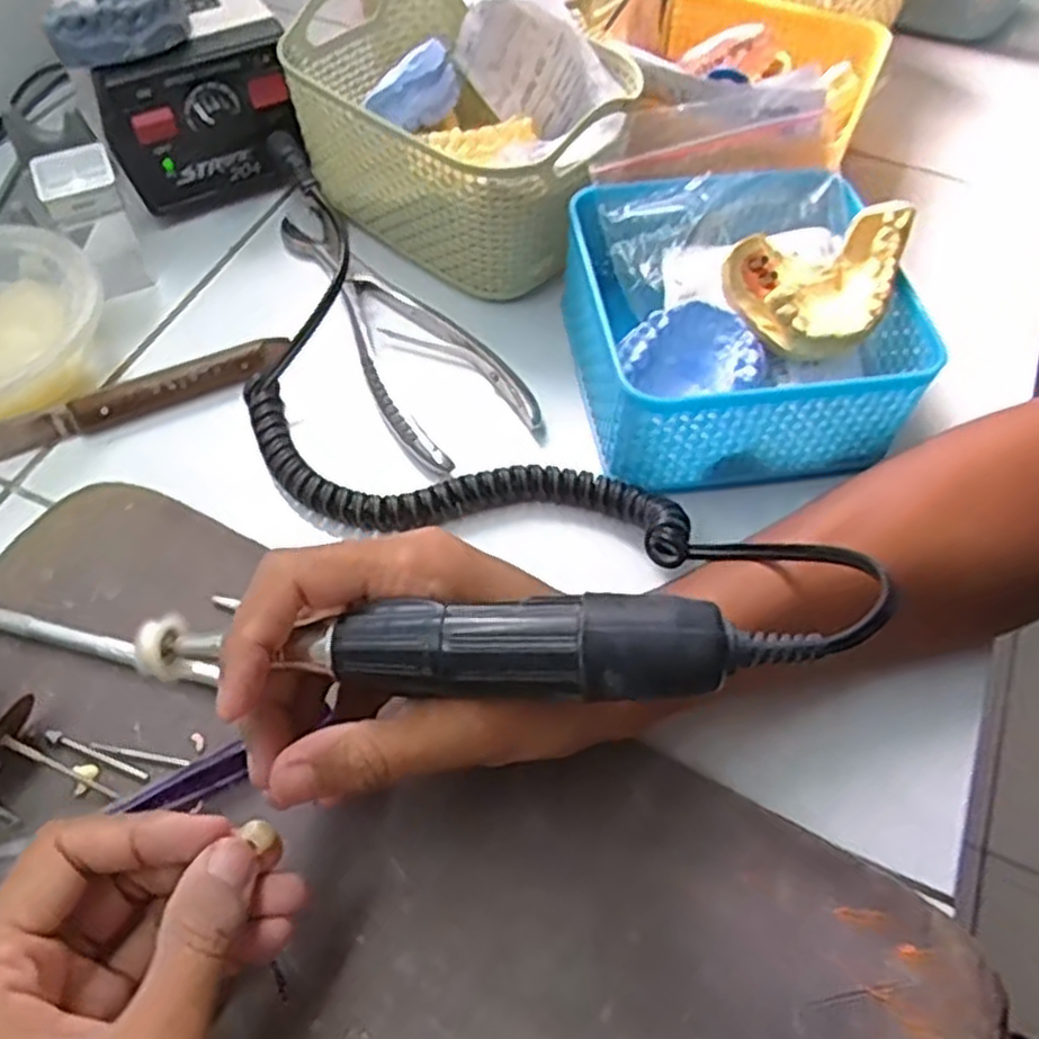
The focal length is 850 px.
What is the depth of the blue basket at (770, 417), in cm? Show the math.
Opposite edges: (565, 330), (938, 330)
Real size across the line of sight ≈ 16.4 cm
Size in the image = 938 − 565 = 373 px
Depth = focal length × real size / size in the image = 850 × 16.4 / 373 = 37.4 cm
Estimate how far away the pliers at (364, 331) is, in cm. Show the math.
Opposite edges: (281, 221), (544, 439)
Real size across the line of sight ≈ 17.0 cm
Size in the image = √((544 − 281)² + (439 − 221)²) = 342 px
Depth = focal length × real size / size in the image = 850 × 17.0 / 342 = 42.3 cm
